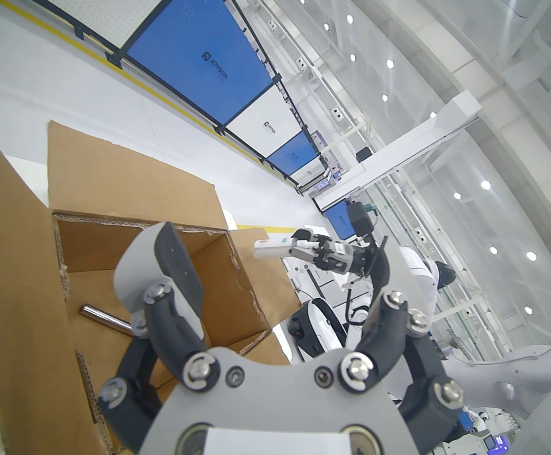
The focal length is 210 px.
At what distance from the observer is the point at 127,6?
1.397m

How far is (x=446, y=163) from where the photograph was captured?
5.032 meters

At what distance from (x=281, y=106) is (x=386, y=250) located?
3.262 m

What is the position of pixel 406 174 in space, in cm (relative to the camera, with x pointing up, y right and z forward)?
(152.9, 380.9, 598.6)

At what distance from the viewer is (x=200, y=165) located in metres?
2.029

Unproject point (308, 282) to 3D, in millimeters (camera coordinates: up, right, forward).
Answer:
(-736, 441, 2823)

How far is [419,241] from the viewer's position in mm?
6084

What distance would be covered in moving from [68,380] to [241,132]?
322.7 cm

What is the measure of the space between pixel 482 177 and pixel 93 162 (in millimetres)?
6303

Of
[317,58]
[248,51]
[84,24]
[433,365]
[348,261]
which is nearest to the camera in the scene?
[433,365]

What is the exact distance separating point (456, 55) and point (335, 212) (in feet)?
13.166

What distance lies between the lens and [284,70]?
530.6cm

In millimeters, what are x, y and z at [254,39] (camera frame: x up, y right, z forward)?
(1843, -210, 1993)

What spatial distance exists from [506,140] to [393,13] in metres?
3.304

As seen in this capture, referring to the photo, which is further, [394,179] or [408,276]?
[394,179]

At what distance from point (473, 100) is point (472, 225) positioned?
320.7 cm

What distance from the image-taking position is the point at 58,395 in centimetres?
14.8

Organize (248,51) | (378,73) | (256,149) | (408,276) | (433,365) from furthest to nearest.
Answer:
1. (378,73)
2. (256,149)
3. (248,51)
4. (408,276)
5. (433,365)

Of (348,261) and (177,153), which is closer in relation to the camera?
(348,261)

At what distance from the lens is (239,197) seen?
241.1cm

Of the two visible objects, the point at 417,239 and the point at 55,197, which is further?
the point at 417,239

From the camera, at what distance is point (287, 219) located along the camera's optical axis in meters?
3.513

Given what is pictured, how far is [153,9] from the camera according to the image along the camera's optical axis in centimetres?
147.4
